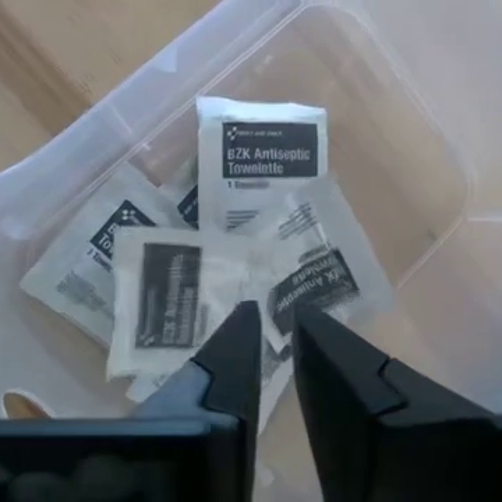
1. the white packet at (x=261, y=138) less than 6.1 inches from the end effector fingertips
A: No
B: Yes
B: Yes
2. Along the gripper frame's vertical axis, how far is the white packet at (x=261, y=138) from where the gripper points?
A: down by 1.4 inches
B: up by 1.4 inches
B: up by 1.4 inches
